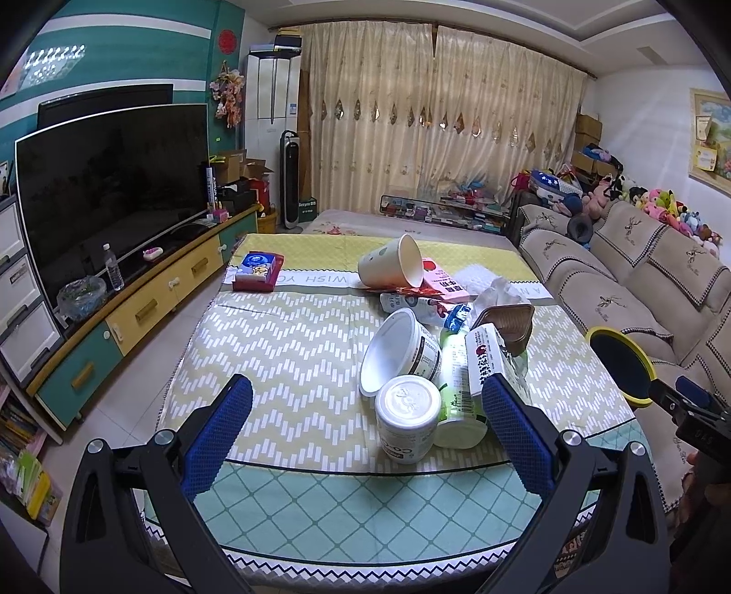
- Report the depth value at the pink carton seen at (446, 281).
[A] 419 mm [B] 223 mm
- [A] 419 mm
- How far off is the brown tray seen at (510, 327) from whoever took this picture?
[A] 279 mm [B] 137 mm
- [A] 279 mm
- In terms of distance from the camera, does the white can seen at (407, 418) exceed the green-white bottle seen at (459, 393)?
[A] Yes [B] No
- [B] No
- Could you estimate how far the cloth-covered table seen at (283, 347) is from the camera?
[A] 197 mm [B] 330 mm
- [B] 330 mm
